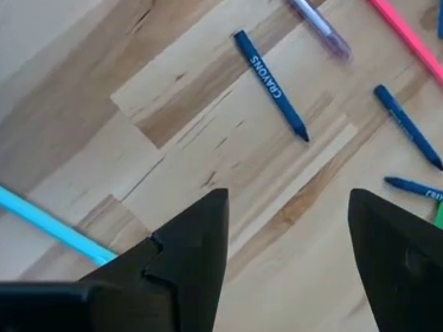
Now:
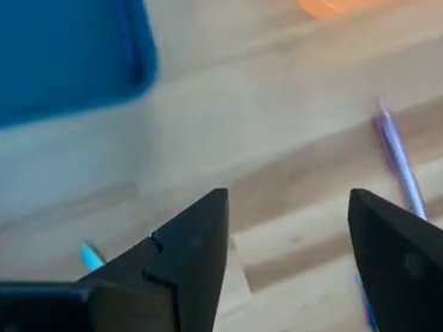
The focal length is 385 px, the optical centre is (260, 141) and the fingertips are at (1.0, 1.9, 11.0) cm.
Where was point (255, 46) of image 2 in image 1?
out of view
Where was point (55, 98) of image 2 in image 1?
out of view
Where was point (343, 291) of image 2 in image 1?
[259, 114]
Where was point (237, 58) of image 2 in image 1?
out of view
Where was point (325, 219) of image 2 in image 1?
[202, 46]
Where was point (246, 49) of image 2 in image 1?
out of view
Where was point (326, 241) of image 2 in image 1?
[214, 66]
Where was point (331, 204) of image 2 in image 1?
[200, 26]
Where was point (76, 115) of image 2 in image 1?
out of view
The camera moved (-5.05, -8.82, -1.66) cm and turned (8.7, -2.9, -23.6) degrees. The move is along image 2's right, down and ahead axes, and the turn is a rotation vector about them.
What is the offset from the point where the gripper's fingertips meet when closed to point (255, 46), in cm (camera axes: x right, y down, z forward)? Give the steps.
In image 1: out of view, so can't triangulate
Estimated depth ≈ 25.7 cm
Right of the camera = (x - centre x) × depth / focal length = (255 - 260) × 25.7 / 385 = -0.3 cm
Down from the camera = (y - centre y) × depth / focal length = (46 - 141) × 25.7 / 385 = -6.3 cm
Offset = (right, down, depth) - fingertips = (-0.3, -6.3, 25.7) - (1.0, 1.9, 11.0) = (-1.3, -8.2, 14.7) cm
Would the fingertips close on that exact spot? no
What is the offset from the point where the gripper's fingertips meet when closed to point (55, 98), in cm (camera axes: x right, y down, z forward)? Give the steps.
In image 1: out of view, so can't triangulate
Estimated depth ≈ 23.2 cm
Right of the camera = (x - centre x) × depth / focal length = (55 - 260) × 23.2 / 385 = -12.4 cm
Down from the camera = (y - centre y) × depth / focal length = (98 - 141) × 23.2 / 385 = -2.6 cm
Offset = (right, down, depth) - fingertips = (-12.4, -2.6, 23.2) - (1.0, 1.9, 11.0) = (-13.4, -4.5, 12.2) cm
Would the fingertips close on that exact spot? no
